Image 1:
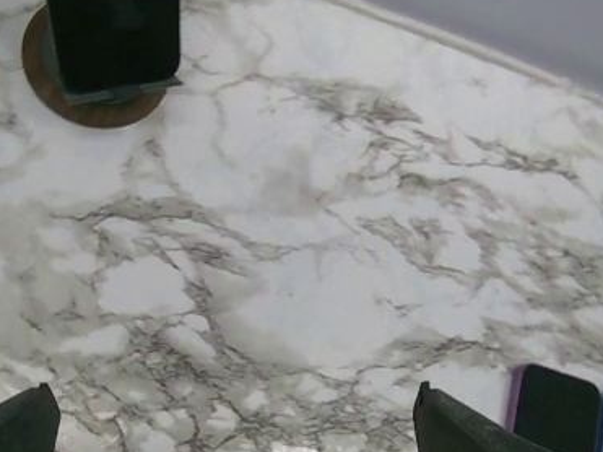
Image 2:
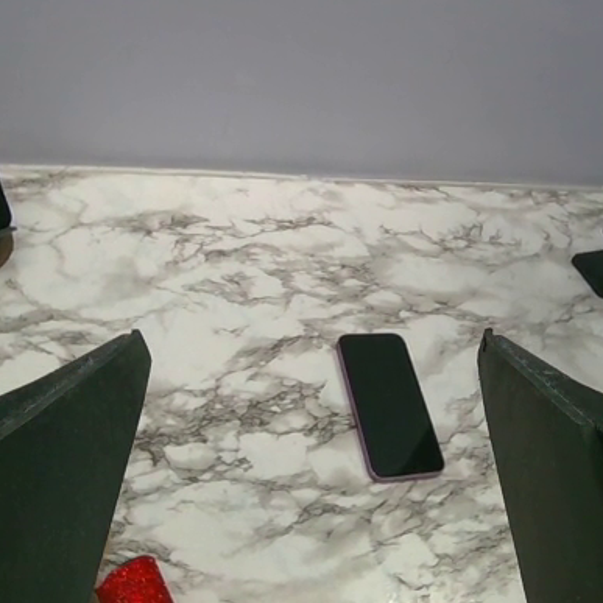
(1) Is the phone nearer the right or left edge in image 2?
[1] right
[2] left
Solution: 1
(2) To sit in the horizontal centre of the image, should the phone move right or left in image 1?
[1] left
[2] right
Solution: 1
